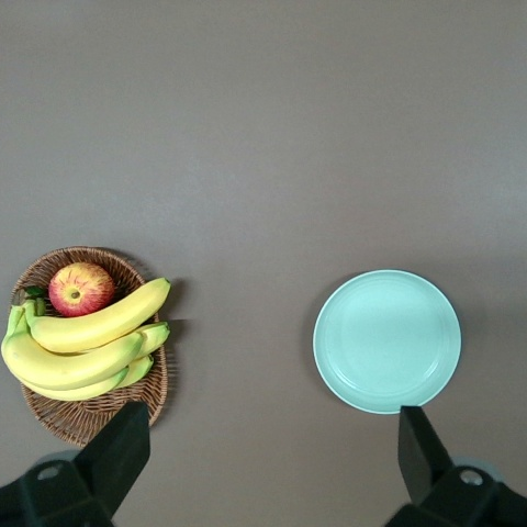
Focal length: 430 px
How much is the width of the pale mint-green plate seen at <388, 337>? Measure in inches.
7.9 inches.
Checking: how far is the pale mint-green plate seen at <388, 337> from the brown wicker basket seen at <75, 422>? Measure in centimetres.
45.6 centimetres.
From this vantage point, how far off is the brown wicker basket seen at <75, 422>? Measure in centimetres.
59.6 centimetres.
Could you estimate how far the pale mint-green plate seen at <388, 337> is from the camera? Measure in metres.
0.594 metres.
